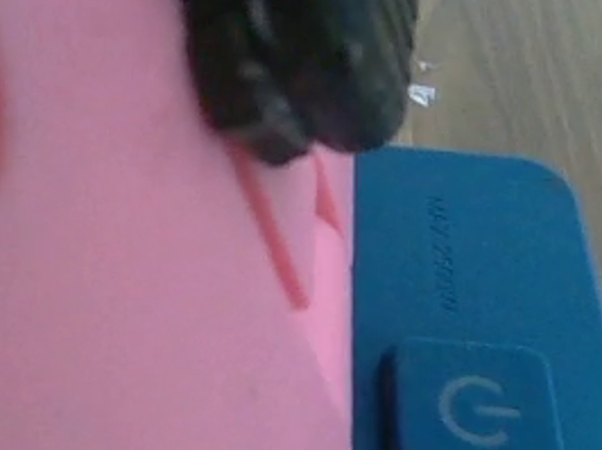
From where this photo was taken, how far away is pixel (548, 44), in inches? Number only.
10.1
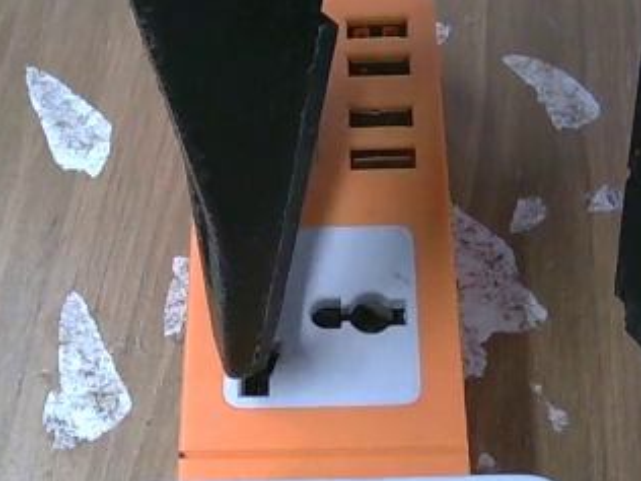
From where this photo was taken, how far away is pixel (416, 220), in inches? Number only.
5.8
